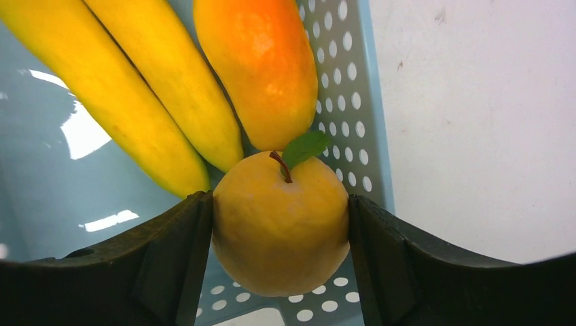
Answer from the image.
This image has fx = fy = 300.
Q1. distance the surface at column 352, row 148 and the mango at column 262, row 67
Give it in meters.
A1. Estimated: 0.066 m.

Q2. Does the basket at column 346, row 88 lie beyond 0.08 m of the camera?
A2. Yes

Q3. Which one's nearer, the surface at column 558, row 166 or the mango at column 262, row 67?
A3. the mango at column 262, row 67

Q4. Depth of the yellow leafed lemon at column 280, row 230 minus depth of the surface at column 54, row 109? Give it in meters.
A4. I'd say -0.050 m.

